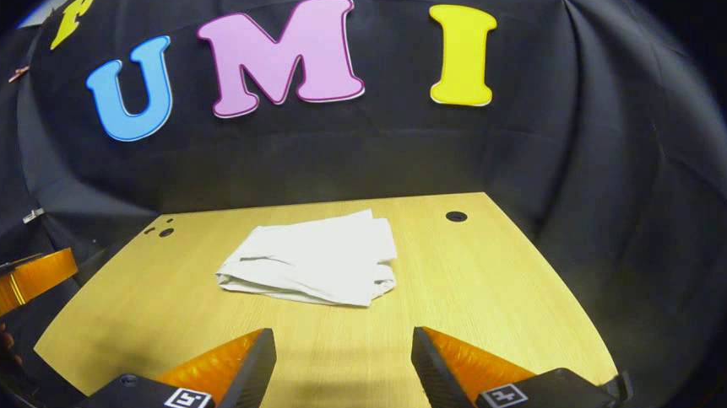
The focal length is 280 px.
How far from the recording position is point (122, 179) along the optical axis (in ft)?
2.041

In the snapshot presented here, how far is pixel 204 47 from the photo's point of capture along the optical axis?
43.7cm

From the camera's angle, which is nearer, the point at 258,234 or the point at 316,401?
the point at 316,401

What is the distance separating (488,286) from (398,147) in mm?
429

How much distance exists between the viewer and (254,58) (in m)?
0.473

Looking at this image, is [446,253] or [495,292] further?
[446,253]

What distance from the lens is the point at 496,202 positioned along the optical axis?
78.3cm

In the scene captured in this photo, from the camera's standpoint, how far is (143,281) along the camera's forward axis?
1.508ft

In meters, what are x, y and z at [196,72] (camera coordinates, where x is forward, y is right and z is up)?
(0.473, -0.378, 0.359)

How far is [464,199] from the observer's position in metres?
0.752

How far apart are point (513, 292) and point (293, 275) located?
394 millimetres

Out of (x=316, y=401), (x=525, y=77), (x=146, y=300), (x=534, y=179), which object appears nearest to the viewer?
(x=316, y=401)

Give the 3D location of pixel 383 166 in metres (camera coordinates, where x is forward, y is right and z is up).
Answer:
(0.706, 0.054, 0.112)

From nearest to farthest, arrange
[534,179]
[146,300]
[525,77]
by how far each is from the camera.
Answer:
1. [146,300]
2. [525,77]
3. [534,179]

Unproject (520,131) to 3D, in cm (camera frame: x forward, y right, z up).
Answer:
(64.5, 44.4, 23.6)

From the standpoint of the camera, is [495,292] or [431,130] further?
[431,130]

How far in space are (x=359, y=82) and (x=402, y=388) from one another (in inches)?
24.97

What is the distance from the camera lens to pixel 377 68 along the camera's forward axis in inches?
20.78

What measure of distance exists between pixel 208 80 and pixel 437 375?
2.277 feet

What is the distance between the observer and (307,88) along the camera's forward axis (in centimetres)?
54.2

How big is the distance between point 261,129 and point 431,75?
42.7 cm

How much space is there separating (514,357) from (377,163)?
58.0 centimetres

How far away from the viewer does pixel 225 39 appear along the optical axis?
1.403 ft
